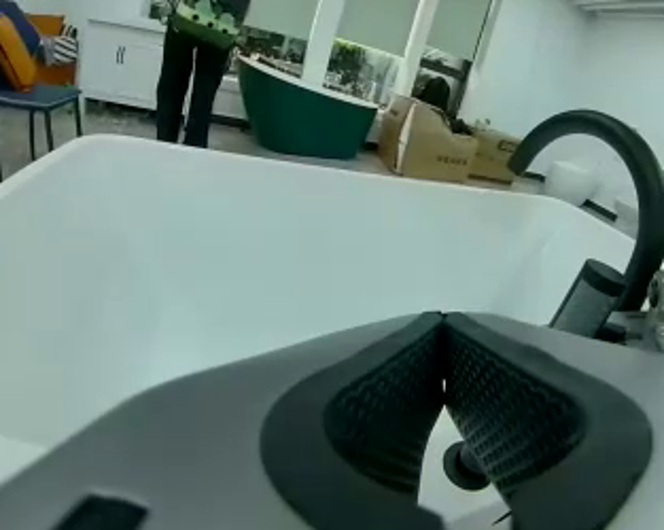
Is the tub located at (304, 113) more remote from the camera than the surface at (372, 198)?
Yep.

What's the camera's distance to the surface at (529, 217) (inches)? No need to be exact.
35

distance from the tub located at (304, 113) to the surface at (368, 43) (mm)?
1180

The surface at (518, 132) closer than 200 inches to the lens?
Yep.

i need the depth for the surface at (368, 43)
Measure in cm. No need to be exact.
259

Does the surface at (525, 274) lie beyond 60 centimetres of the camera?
Yep.

